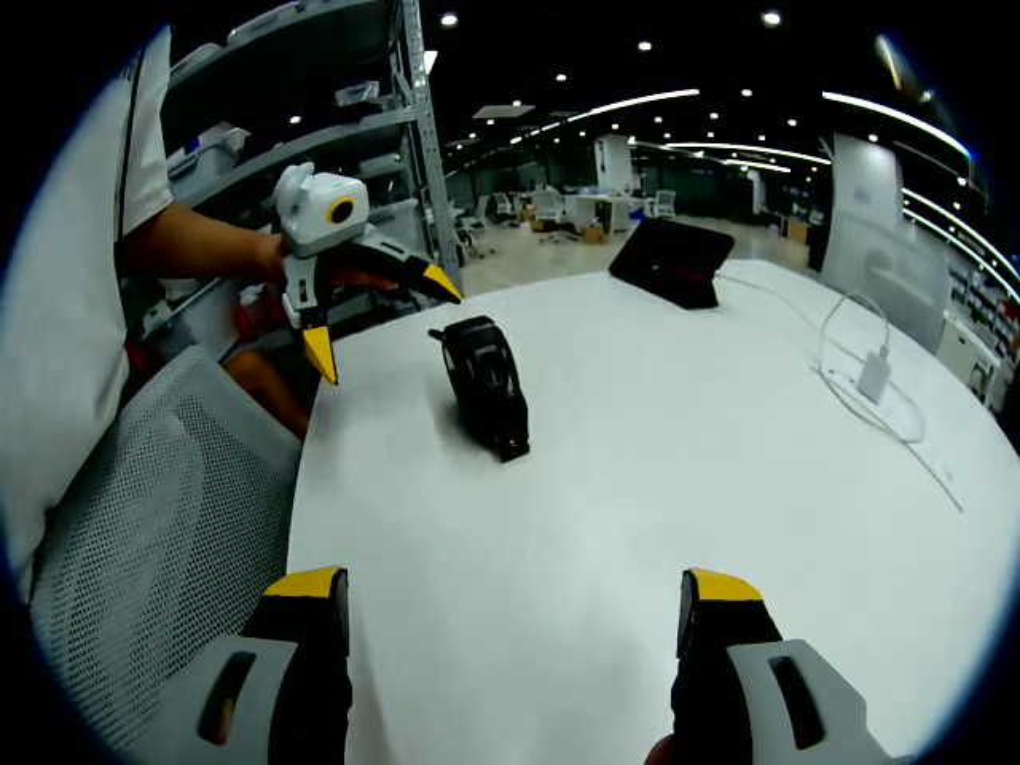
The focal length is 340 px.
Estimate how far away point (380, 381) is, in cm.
37.6
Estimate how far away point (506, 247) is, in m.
3.83
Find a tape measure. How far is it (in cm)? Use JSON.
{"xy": [486, 381], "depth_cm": 23.7}
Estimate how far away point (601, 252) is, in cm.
331.0
